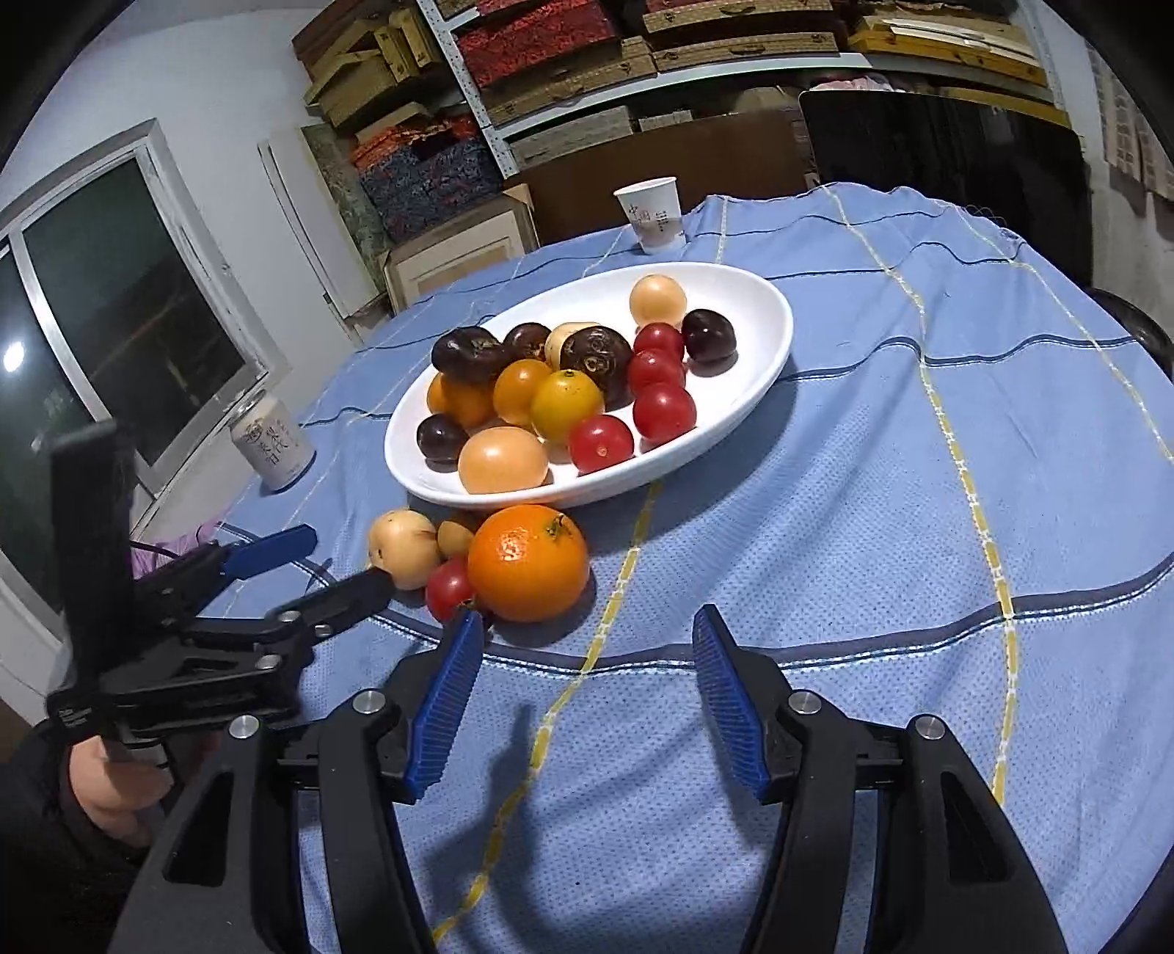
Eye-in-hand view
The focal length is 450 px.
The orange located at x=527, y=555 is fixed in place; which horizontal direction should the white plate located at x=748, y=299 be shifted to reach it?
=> left
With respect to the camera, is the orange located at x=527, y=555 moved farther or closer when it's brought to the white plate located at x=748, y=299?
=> farther
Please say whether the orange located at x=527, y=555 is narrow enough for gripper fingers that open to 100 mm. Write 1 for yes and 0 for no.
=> 1
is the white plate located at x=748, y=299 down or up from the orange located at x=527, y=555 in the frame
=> up
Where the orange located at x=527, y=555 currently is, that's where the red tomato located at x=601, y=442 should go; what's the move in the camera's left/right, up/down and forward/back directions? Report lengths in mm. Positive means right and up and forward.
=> (-26, -43, -35)
